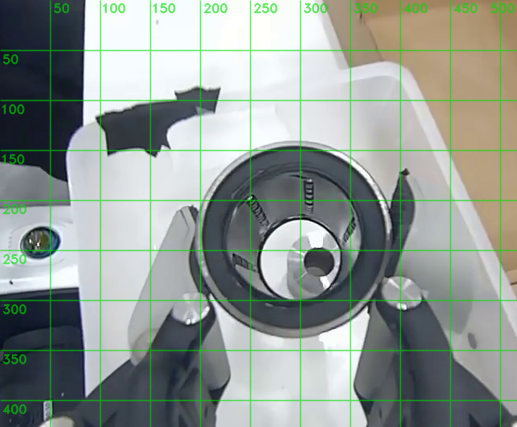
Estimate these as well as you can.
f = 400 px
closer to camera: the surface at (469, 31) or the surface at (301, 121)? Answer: surface at (301, 121)
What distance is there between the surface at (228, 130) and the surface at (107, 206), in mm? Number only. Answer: 83
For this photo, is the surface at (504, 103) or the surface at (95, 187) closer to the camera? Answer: surface at (95, 187)
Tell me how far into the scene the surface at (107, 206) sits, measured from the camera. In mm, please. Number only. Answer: 243
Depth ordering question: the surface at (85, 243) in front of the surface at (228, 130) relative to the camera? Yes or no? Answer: yes
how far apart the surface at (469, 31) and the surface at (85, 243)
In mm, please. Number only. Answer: 374
